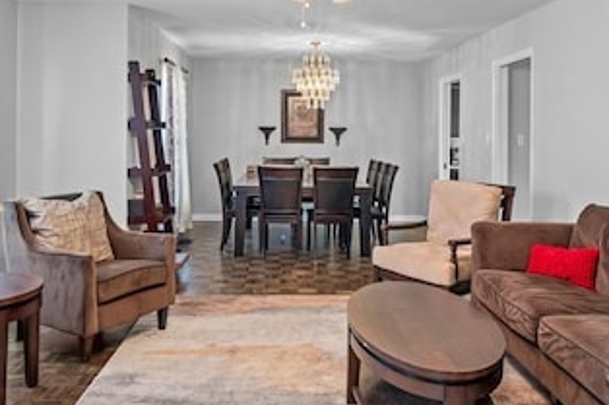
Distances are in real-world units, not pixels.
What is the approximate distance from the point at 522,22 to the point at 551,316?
315 cm

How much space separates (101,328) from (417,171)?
611cm

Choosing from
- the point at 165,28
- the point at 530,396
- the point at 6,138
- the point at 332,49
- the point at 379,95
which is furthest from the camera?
the point at 379,95

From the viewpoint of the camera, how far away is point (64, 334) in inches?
139

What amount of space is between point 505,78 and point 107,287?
167 inches

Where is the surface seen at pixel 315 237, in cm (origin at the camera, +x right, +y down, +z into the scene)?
(13, 40, 704)

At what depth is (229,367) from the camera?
3.21 meters

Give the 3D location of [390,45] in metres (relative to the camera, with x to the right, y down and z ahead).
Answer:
(1.04, -1.91, 6.59)

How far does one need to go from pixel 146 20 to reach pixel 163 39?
854 mm

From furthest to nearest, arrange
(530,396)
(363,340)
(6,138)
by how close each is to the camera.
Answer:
(6,138), (530,396), (363,340)

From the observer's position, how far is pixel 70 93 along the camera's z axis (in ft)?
15.2

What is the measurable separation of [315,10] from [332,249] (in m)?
2.76

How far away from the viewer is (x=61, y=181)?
471 centimetres

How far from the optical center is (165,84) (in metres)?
5.87

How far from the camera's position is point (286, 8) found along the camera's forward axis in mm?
4582

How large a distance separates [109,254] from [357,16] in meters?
2.93

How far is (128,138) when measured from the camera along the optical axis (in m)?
4.86

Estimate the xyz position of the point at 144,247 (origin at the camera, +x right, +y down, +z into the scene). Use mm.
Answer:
(-1064, 277, 3788)

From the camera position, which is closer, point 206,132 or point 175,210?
point 175,210

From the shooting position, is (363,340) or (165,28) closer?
(363,340)

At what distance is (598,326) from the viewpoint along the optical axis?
8.27ft

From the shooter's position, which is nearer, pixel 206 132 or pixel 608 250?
pixel 608 250

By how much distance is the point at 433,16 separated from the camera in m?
4.89
